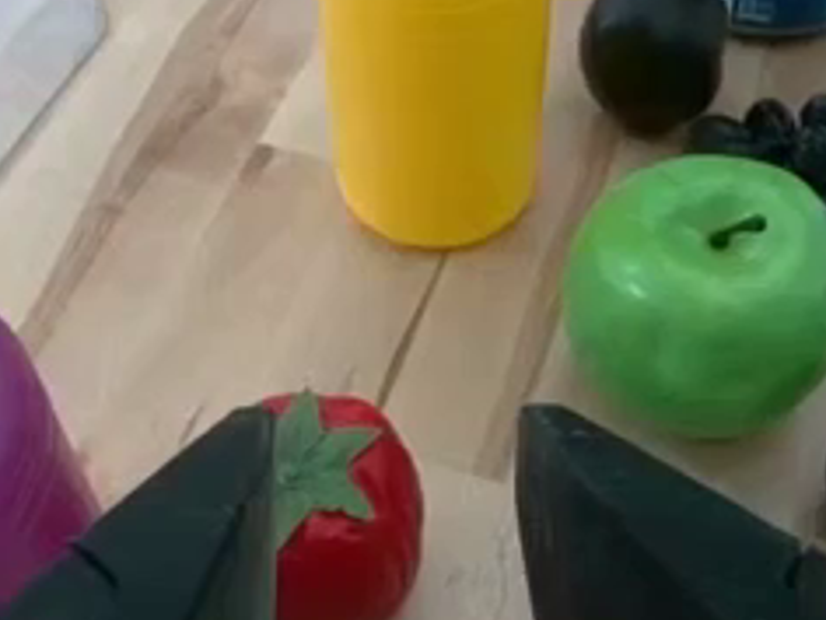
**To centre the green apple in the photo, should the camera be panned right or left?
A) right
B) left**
A)

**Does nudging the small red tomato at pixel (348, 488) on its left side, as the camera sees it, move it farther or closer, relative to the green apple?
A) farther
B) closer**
B)

